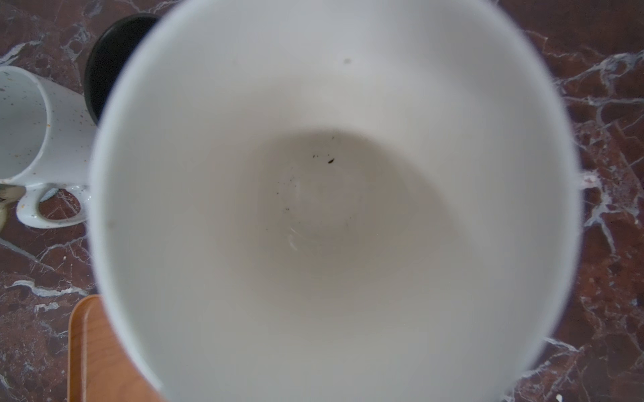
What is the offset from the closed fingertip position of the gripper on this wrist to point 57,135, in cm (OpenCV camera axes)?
(-20.6, -10.1, 8.9)

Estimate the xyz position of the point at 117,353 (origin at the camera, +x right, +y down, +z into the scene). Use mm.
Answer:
(-234, 170, 271)

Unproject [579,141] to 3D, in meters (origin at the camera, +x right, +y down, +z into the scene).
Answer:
(0.262, -0.056, 0.224)

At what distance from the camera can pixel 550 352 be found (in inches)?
8.64

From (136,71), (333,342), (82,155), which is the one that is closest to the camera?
(136,71)

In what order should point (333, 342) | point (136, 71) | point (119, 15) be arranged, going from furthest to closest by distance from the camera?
1. point (119, 15)
2. point (333, 342)
3. point (136, 71)

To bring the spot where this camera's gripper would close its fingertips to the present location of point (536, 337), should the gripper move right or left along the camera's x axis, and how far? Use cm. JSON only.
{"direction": "right", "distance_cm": 4.0}

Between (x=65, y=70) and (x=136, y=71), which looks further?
(x=65, y=70)

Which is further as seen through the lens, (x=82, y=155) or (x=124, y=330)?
(x=82, y=155)

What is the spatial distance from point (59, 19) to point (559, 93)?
0.608m

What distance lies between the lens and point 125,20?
16.8cm

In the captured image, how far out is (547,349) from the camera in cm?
22.0

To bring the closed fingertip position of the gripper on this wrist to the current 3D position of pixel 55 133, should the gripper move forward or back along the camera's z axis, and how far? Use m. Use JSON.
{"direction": "forward", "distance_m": 0.088}

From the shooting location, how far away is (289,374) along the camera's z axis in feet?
0.174

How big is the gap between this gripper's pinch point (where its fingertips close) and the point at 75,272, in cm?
35.7

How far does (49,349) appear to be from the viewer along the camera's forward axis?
0.287 meters

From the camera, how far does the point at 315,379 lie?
2.11 inches

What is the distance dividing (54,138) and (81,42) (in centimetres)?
21.5

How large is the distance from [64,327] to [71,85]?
0.294 m

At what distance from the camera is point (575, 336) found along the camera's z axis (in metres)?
0.217

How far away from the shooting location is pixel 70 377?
0.267 meters

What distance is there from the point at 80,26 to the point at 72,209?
8.97 inches

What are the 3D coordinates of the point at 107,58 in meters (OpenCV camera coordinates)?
(-0.159, -0.104, 0.176)

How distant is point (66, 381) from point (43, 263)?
0.142 meters

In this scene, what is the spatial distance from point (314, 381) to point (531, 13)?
36.3cm

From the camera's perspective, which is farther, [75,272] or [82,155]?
[75,272]

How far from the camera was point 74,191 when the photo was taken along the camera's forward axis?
0.732 feet
